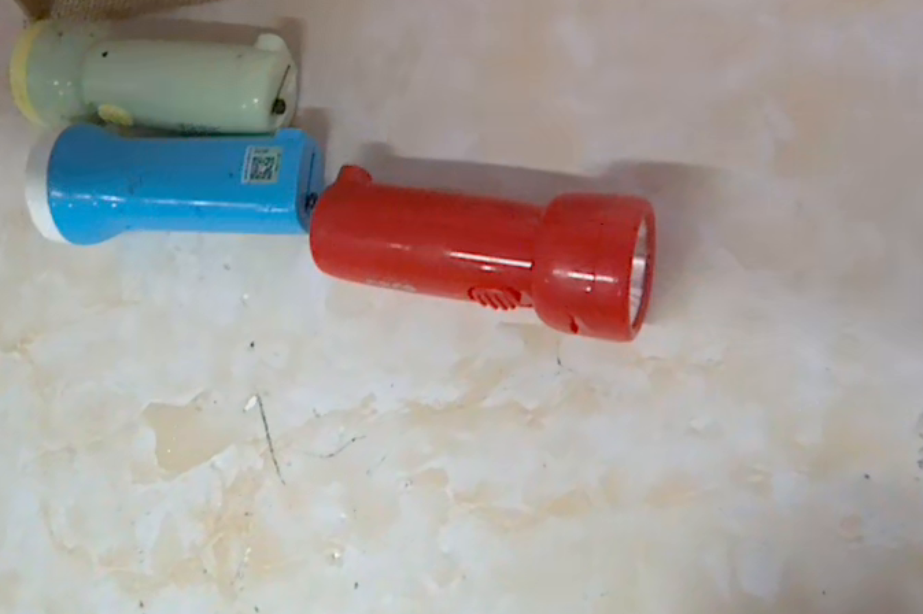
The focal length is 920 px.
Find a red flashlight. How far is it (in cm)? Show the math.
Location: (446, 244)
Edge pixels: (312, 224), (650, 272)
Size in the image = √((650 − 312)² + (272 − 224)²) = 341 px
Real size ≈ 12.3 cm
Depth = focal length × real size ÷ size in the image = 920 × 12.3 ÷ 341 = 33.2 cm
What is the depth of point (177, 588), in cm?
35.5
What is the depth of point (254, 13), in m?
0.42
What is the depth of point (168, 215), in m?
0.37
